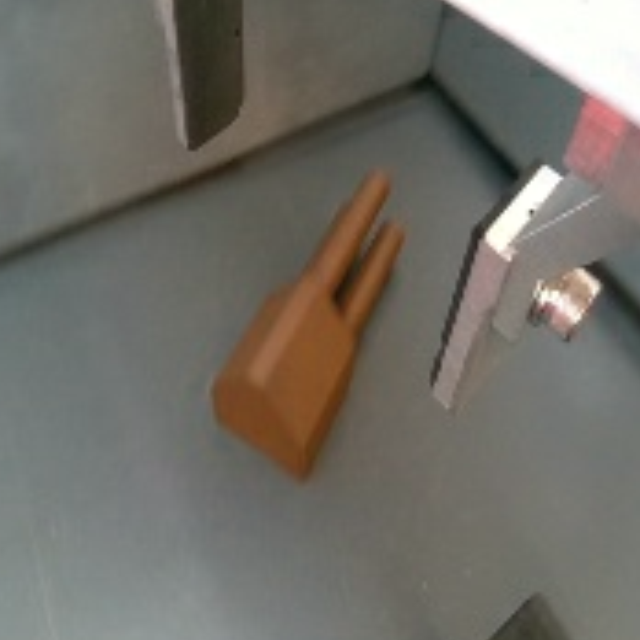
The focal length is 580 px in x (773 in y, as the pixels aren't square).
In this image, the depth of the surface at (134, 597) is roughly 0.189 m.
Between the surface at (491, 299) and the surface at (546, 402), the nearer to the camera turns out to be the surface at (491, 299).
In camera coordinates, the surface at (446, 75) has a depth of 0.329 m.
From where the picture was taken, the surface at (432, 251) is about 0.276 m away.
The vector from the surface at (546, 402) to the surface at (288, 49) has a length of 0.179 m.
